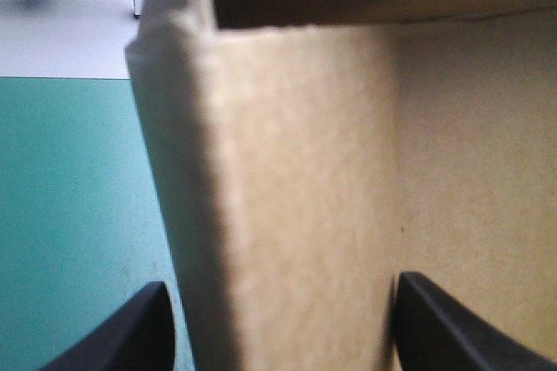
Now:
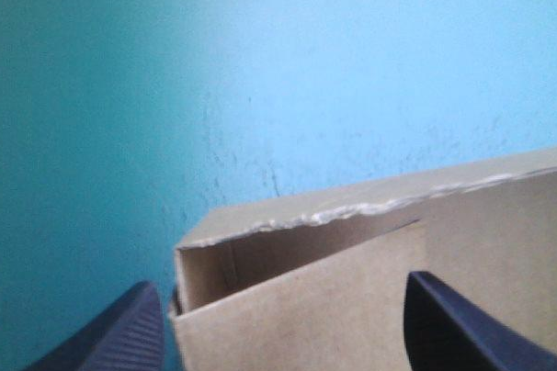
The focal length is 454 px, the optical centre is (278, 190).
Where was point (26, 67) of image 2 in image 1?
[12, 173]
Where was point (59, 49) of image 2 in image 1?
[44, 159]
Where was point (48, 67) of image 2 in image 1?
[33, 173]
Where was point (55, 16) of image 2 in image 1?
[42, 134]
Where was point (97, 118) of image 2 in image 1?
[76, 213]
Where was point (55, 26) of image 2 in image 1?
[42, 141]
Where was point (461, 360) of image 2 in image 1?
on the gripper
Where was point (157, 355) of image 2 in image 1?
on the gripper
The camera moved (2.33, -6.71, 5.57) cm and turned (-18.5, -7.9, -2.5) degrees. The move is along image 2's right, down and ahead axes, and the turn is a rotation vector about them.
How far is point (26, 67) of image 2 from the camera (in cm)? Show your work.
Match in image 1: (12, 173)
Lens distortion: small
Without the rotation = (12, 173) rotated by (18.5, 7.9, 2.5) degrees = (80, 15)
Parallax in x = 80 - 26 = 54 px
Pixels from centre = 80 - 278 = -198 px
Depth = (focal length * move right - pixels from centre * move ahead) / parallax = (454 * 2.33 - (-198) * 5.57) / 54 = (1057.82 - (-1102.86)) / 54 = 2160.68 / 54 = 40.0 cm
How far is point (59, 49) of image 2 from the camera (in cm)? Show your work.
Match in image 1: (44, 159)
Lens distortion: small
Without the rotation = (44, 159) rotated by (18.5, 7.9, 2.5) degrees = (109, 0)
Parallax in x = 109 - 59 = 50 px
Pixels from centre = 109 - 278 = -169 px
Depth = (focal length * move right - pixels from centre * move ahead) / parallax = (454 * 2.33 - (-169) * 5.57) / 50 = (1057.82 - (-941.33)) / 50 = 1999.15 / 50 = 40.0 cm
